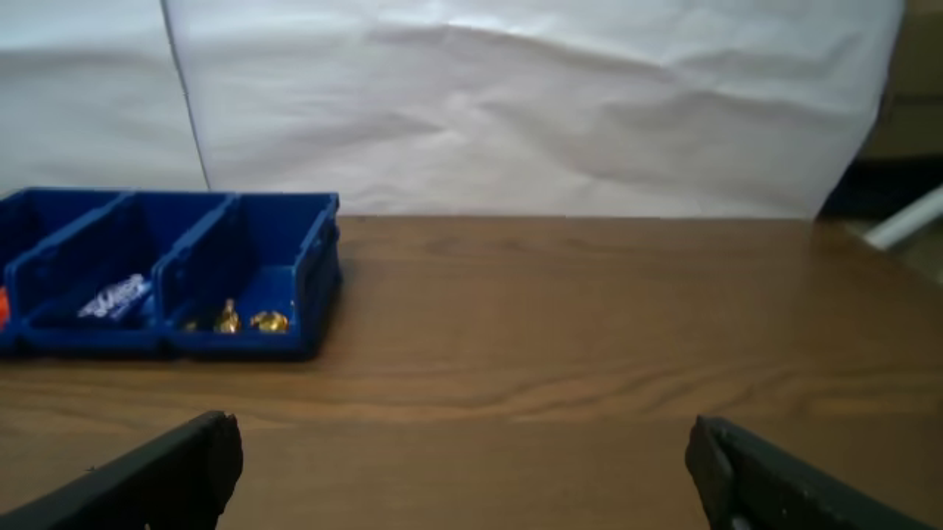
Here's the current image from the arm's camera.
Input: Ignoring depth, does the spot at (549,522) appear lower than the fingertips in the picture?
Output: yes
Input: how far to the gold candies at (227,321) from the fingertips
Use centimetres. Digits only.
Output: 36.6
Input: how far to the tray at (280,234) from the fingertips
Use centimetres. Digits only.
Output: 42.4
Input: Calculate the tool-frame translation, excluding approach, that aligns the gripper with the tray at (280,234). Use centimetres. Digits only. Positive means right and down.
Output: (-19.3, 12.1)
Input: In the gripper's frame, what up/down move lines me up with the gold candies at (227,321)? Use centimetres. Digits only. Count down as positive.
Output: 15.6
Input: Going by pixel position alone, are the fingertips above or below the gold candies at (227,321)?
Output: below
